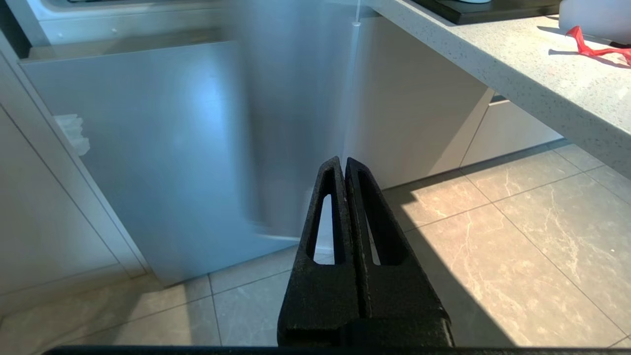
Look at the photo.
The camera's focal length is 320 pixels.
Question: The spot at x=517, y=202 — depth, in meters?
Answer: 1.377 meters

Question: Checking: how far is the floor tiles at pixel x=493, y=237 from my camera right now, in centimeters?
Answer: 124.5 centimeters

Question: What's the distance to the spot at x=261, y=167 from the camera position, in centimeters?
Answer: 84.6 centimeters

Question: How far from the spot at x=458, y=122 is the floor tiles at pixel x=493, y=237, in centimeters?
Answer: 47.4 centimeters

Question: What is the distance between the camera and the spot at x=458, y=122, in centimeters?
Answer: 116.1 centimeters

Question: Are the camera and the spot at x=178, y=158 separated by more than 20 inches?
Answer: yes

